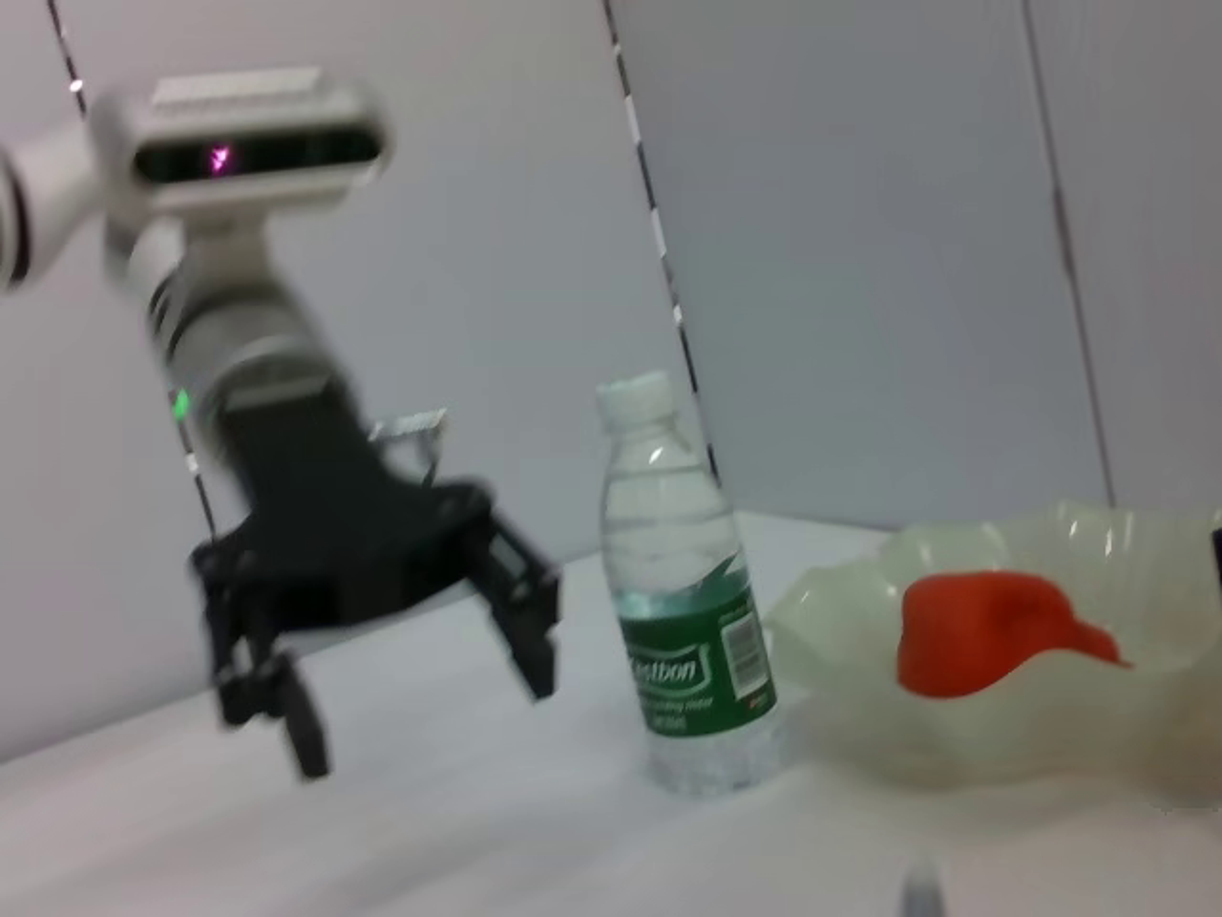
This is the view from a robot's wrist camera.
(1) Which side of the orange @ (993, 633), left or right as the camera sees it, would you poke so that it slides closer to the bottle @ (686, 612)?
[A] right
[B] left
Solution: A
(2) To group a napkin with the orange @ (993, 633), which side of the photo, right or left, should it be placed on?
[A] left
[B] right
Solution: B
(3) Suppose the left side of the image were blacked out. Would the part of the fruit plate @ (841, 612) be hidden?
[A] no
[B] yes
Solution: A
